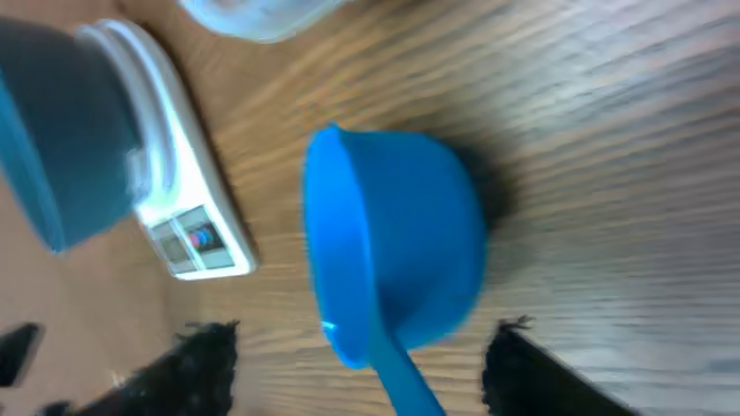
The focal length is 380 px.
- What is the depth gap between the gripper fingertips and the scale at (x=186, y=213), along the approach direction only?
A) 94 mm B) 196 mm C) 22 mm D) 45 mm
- B
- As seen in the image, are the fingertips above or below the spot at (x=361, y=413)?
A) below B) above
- B
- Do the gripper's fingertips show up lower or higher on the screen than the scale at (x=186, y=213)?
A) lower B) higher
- A
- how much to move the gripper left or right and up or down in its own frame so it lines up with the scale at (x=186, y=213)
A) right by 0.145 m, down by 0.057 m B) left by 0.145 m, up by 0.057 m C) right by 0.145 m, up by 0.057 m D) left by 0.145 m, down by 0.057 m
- D
